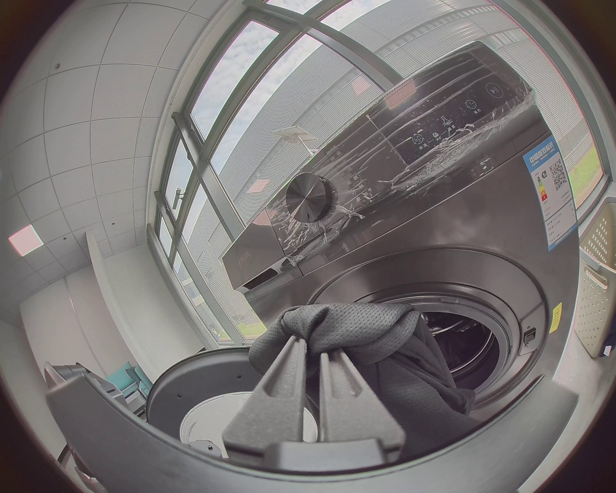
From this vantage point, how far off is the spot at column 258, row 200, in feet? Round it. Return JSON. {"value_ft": 4}
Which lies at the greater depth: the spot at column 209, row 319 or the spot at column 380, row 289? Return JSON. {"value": "spot at column 209, row 319"}
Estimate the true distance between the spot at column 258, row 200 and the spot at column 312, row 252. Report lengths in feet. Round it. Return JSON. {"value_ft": 4}
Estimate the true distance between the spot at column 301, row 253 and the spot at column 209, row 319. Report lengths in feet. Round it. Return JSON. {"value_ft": 11}
